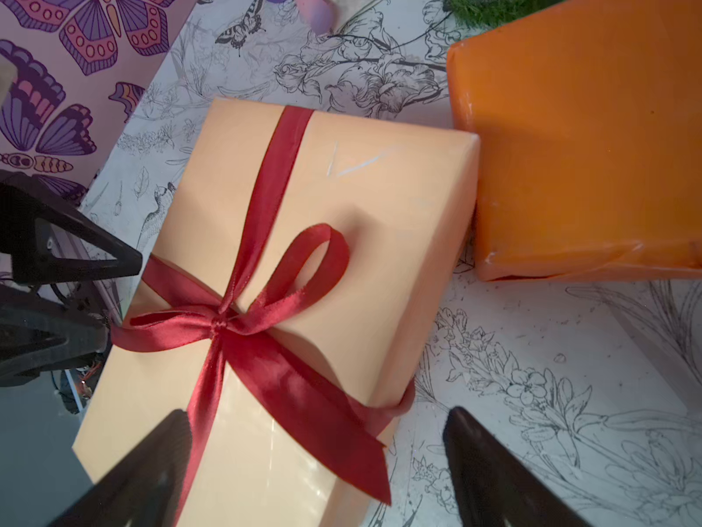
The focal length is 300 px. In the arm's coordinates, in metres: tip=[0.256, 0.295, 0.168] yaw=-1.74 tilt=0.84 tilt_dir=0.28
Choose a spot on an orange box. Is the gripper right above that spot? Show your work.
Orange box: at (595, 150)
Where the gripper would land: (342, 413)
Error right in the picture: about 0.113 m
Error up in the picture: about 0.110 m
Picture right, in the arm's axes = (cos(yaw), sin(yaw)) = (cos(-1.74), sin(-1.74)) = (-0.168, -0.986)
Picture up, in the arm's axes = (-sin(yaw), cos(yaw)) = (0.986, -0.168)
Move = error right * picture right + error up * picture up = 0.113 * (-0.168, -0.986) + 0.110 * (0.986, -0.168) = (0.089, -0.130) m
New position = tip + move = (0.256, 0.295) + (0.089, -0.130) = (0.345, 0.165) m
Distance to move = sqrt(0.089^2 + (-0.130)^2) = 0.158 m
Lined up (within 0.02 m)? 0.158 >= 0.02, so no
